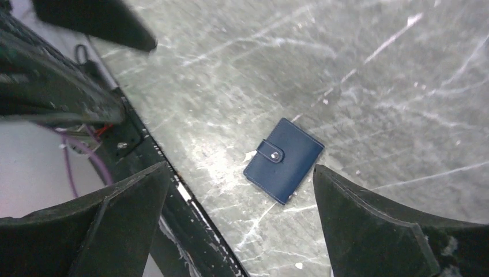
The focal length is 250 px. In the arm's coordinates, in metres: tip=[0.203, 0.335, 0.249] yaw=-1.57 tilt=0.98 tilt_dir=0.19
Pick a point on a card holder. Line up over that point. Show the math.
Card holder: at (289, 151)
Going straight down, the gripper lands at: (287, 163)
Gap right in the image ≈ 0.003 m
Gap up in the image ≈ 0.018 m
Image right, in the arm's axes = (cos(yaw), sin(yaw)) = (cos(-1.57), sin(-1.57)) = (0.001, -1.000)
Image up, in the arm's axes = (-sin(yaw), cos(yaw)) = (1.000, 0.001)
Move = gap right × image right + gap up × image up = 0.003 × (0.001, -1.000) + 0.018 × (1.000, 0.001) = (0.018, -0.003) m
New position = tip + move = (0.203, 0.335) + (0.018, -0.003) = (0.221, 0.332) m
Distance to move = √(0.018² + (-0.003)²) = 0.018 m
Already lined up (within 0.02 m)? 0.018 < 0.02, so yes
